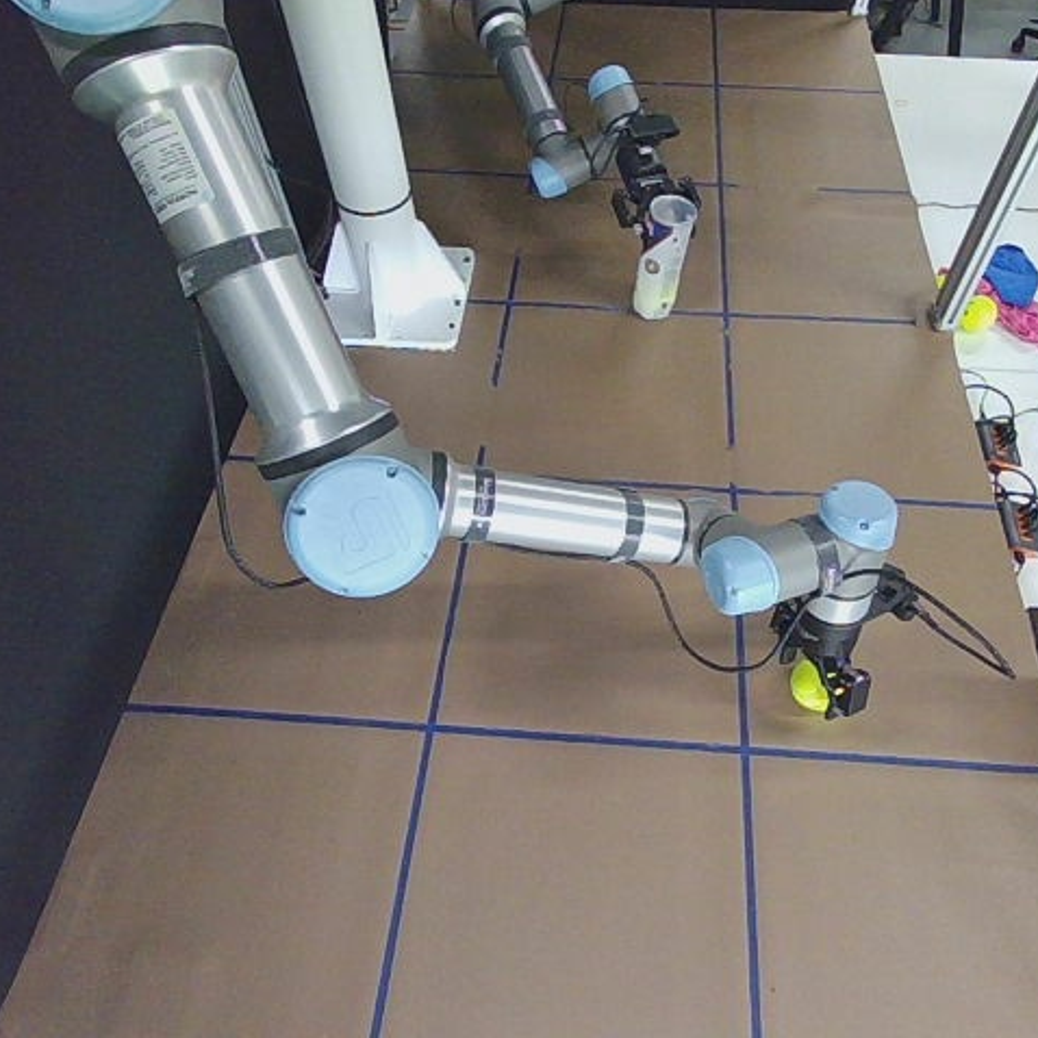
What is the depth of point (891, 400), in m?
1.348
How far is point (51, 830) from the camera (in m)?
1.050
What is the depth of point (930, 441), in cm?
129.5
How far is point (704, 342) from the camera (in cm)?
143.0
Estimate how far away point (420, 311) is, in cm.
142.5
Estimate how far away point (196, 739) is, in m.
1.015
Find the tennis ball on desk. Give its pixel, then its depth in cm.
(980, 315), 155.0 cm
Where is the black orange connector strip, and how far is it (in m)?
(1021, 517), 1.288 m
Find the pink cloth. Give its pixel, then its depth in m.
(1032, 322), 1.581 m
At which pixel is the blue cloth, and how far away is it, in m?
(1013, 274), 1.671 m
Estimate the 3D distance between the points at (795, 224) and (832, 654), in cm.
103.9
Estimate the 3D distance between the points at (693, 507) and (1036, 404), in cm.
95.0
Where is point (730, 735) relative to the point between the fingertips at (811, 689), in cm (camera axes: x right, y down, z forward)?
-10.1, 5.9, 0.5
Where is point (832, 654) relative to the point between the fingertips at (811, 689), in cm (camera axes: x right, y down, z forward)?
-0.6, -6.4, -10.6
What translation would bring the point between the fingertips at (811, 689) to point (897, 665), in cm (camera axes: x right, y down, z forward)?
13.4, -1.8, 6.0
